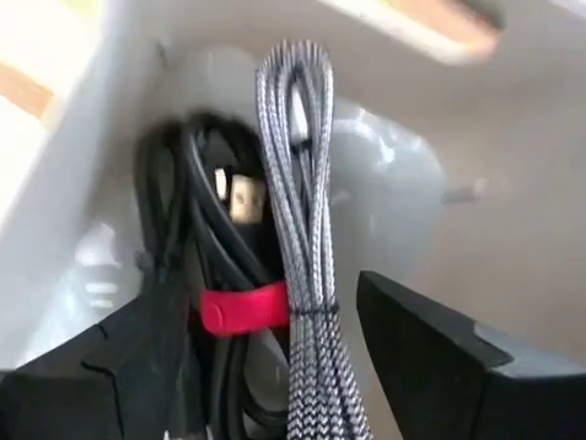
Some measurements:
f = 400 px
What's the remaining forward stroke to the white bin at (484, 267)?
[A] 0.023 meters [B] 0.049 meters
B
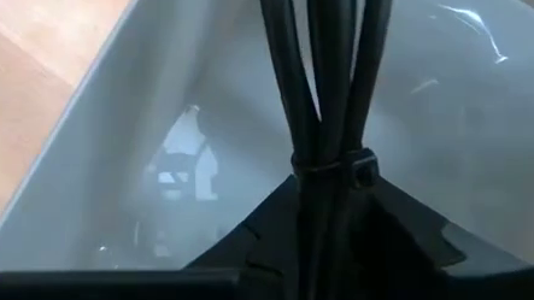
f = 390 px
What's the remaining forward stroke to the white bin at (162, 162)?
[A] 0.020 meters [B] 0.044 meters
A
